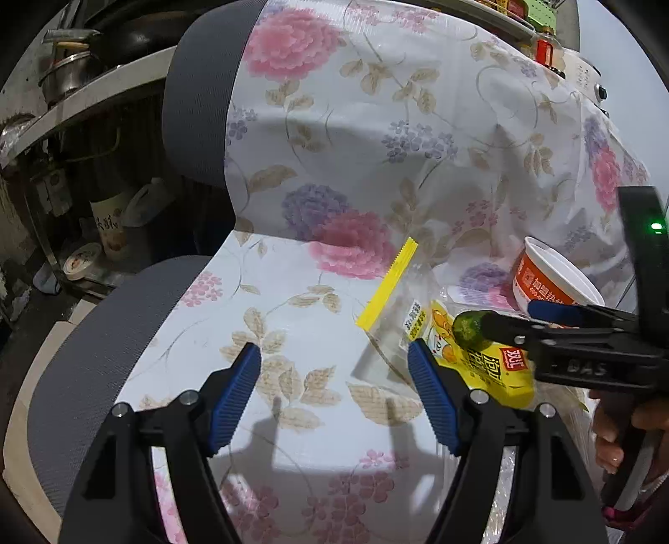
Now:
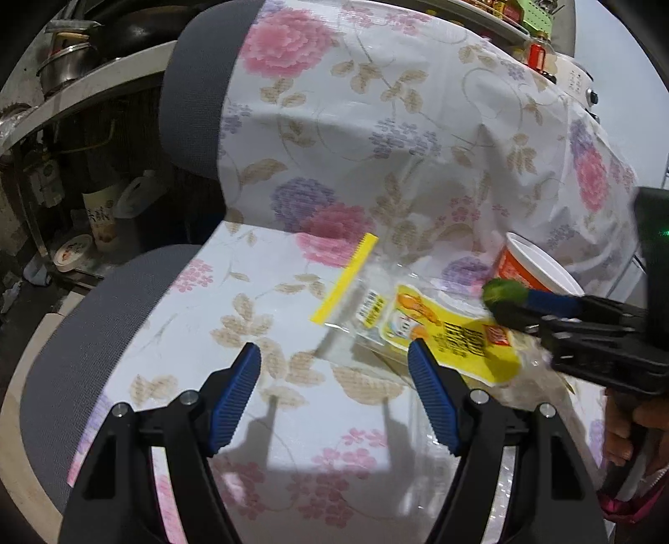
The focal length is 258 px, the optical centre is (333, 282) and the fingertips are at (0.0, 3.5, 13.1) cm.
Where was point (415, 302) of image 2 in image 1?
[444, 320]
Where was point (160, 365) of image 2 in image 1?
[169, 383]
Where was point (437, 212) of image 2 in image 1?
[454, 218]
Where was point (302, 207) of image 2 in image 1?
[314, 215]
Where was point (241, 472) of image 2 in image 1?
[254, 496]
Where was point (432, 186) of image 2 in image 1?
[449, 190]
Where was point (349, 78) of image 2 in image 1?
[359, 79]
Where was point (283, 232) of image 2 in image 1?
[294, 241]
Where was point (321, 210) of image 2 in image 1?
[334, 217]
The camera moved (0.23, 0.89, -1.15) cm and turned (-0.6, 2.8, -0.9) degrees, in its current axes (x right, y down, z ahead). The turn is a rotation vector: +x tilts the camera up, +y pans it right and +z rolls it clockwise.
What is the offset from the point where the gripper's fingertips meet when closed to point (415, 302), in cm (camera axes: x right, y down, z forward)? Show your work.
In image 1: (444, 320)
Lens distortion: too large to triangulate
Estimated depth ≈ 21.3 cm
Right of the camera ≈ 7.0 cm
Down from the camera ≈ 1.7 cm
From the fingertips = (right, down, depth) - fingertips = (7.0, 1.7, 21.3) - (0.0, 3.5, 13.1) = (7.0, -1.8, 8.2) cm
Between the fingers? no
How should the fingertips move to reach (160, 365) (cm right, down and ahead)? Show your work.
In image 1: (169, 383)
Lens distortion: too large to triangulate
Estimated depth ≈ 15.9 cm
Right of the camera ≈ -13.4 cm
Down from the camera ≈ 6.5 cm
From the fingertips = (right, down, depth) - fingertips = (-13.4, 6.5, 15.9) - (0.0, 3.5, 13.1) = (-13.4, 3.0, 2.8) cm
Between the fingers? no
